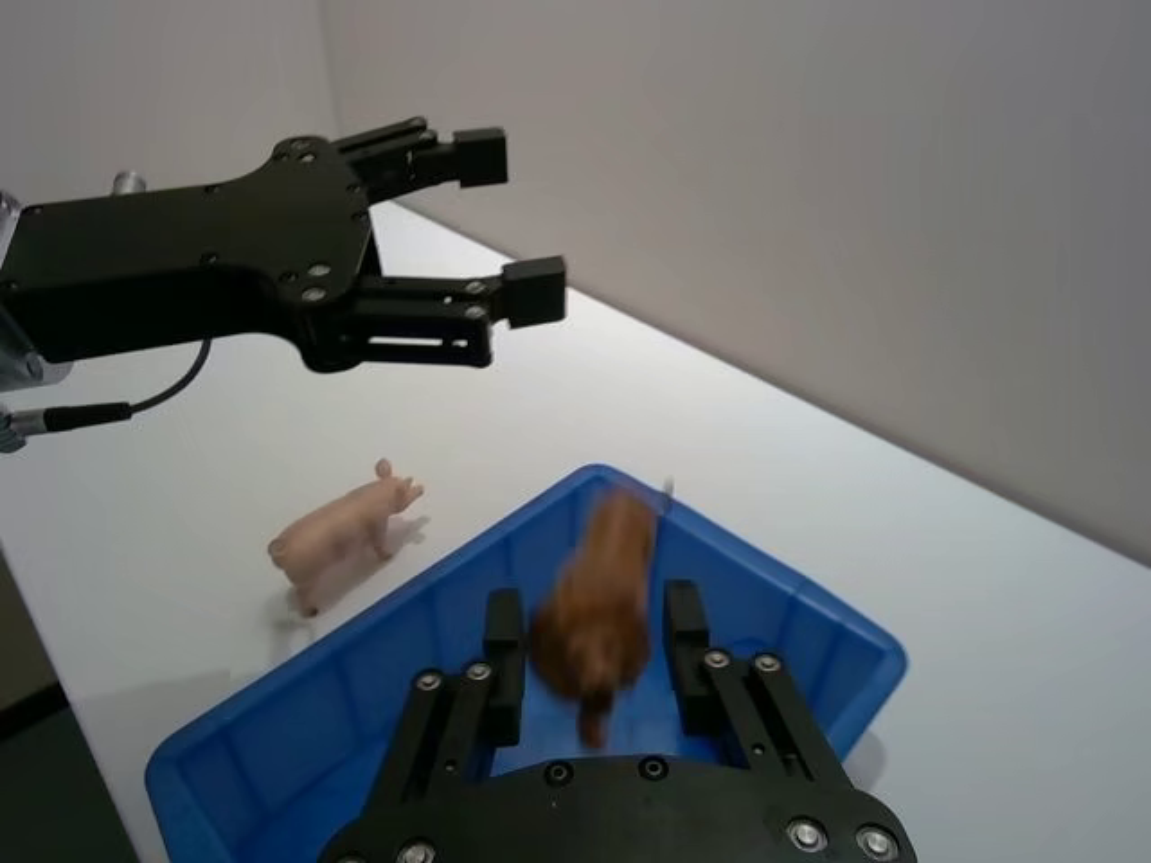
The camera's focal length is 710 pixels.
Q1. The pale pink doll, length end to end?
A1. 8.7cm

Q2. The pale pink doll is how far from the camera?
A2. 37.6cm

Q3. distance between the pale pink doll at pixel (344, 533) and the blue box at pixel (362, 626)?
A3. 9.6cm

